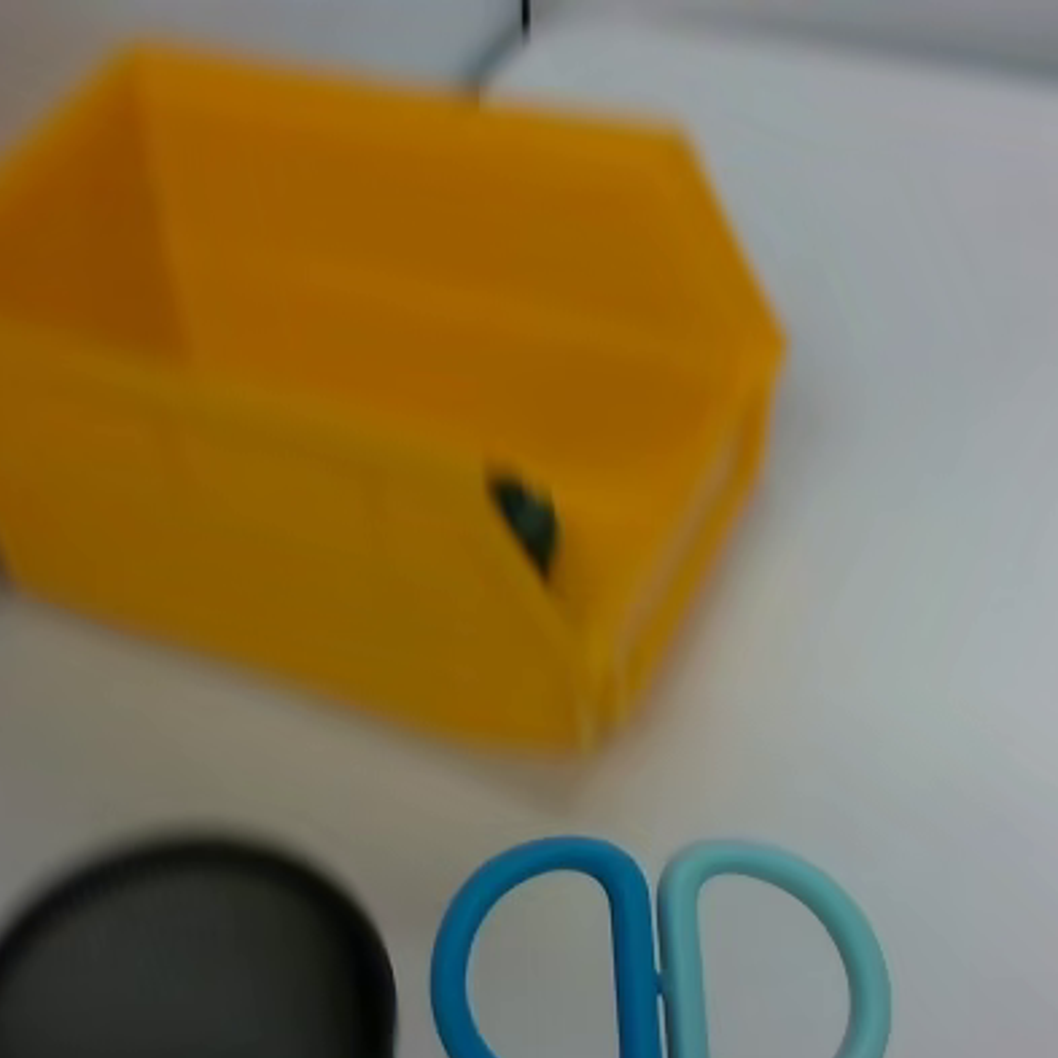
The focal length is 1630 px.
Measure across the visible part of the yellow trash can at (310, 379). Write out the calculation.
Physical span ~ 17.4 cm
Opposite edges: (249, 663), (374, 87)
Span in pixels = sqrt((374 - 249)**2 + (663 - 87)**2) = 589 px
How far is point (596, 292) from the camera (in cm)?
48.4
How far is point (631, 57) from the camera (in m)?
0.72
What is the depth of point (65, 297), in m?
0.51
